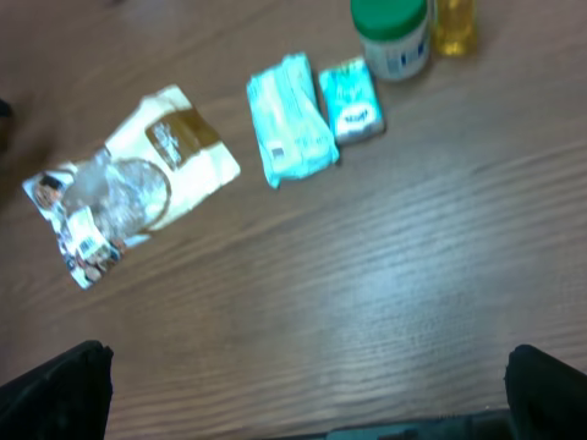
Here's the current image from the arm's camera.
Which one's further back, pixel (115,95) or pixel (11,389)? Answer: pixel (115,95)
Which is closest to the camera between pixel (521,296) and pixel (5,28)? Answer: pixel (521,296)
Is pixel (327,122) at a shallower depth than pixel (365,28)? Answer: no
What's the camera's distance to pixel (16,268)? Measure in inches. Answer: around 20.6 inches
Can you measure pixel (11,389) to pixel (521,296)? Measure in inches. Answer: around 13.3 inches
